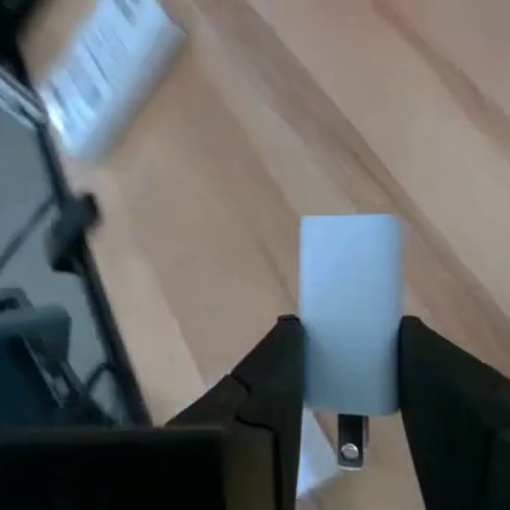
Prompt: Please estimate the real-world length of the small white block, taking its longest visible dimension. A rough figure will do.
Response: Best guess, 43 millimetres.

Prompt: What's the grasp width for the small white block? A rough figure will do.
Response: 23 millimetres

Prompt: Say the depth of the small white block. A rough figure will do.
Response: 102 millimetres, roughly.

